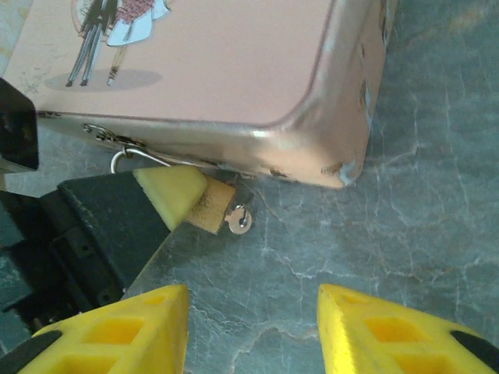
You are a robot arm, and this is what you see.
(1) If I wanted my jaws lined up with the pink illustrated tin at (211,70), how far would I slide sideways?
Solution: 1.7 centimeters to the left
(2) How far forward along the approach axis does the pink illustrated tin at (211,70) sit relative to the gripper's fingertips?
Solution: 6.0 centimeters
